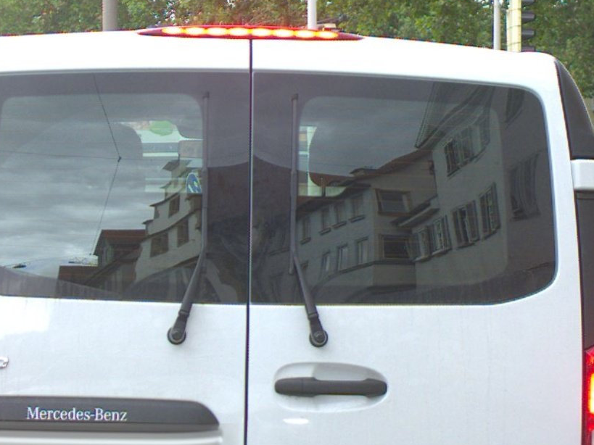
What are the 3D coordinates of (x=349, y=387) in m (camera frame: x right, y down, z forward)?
(0.11, 0.36, 5.44)

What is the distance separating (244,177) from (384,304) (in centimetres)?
43

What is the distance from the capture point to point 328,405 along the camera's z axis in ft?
17.7

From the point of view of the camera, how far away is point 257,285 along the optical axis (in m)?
5.40

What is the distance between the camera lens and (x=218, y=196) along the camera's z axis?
5.41 m

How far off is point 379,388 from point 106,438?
2.00 ft

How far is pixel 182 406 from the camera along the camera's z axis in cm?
544

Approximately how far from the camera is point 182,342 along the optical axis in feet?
17.8

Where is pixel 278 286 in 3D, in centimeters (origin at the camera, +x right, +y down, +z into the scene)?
(-4, 14, 547)

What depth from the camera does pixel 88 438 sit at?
17.7 feet

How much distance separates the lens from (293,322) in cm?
538

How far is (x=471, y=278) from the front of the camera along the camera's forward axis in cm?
549

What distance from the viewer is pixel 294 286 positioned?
214 inches

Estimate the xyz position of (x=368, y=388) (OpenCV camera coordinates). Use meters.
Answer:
(0.16, 0.36, 5.45)

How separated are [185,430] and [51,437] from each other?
11.5 inches
